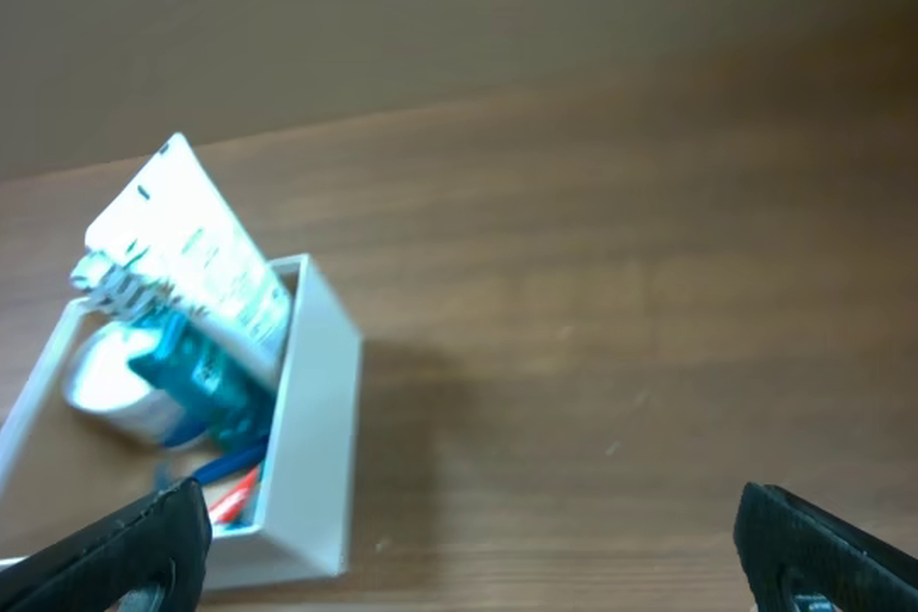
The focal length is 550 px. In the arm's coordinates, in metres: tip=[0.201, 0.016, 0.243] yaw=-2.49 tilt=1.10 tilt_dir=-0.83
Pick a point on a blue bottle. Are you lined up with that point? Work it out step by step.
Blue bottle: at (187, 366)
Spot straight below the gripper: below the image
Error right in the image ≈ -0.211 m
Error up in the image ≈ 0.141 m
Image right, in the arm's axes = (cos(yaw), sin(yaw)) = (cos(-2.49), sin(-2.49)) = (-0.795, -0.606)
Image up, in the arm's axes = (-sin(yaw), cos(yaw)) = (0.606, -0.795)
Move = error right · image right + error up · image up = -0.211 · (-0.795, -0.606) + 0.141 · (0.606, -0.795) = (0.253, 0.016) m
New position = tip + move = (0.201, 0.016) + (0.253, 0.016) = (0.454, 0.032) m
Length of the move = √(0.253² + 0.016²) = 0.254 m
Lined up (within 0.02 m)? 0.254 ≥ 0.02, so no
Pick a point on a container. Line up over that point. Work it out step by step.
Container: at (67, 470)
Spot straight below the gripper: below the image
Error right in the image ≈ -0.324 m
Error up in the image ≈ 0.103 m
Image right, in the arm's axes = (cos(yaw), sin(yaw)) = (cos(-2.49), sin(-2.49)) = (-0.795, -0.606)
Image up, in the arm's axes = (-sin(yaw), cos(yaw)) = (0.606, -0.795)
Move = error right · image right + error up · image up = -0.324 · (-0.795, -0.606) + 0.103 · (0.606, -0.795) = (0.320, 0.114) m
New position = tip + move = (0.201, 0.016) + (0.320, 0.114) = (0.521, 0.130) m
Length of the move = √(0.320² + 0.114²) = 0.340 m
Lined up before moving (within 0.02 m)? 0.340 ≥ 0.02, so no
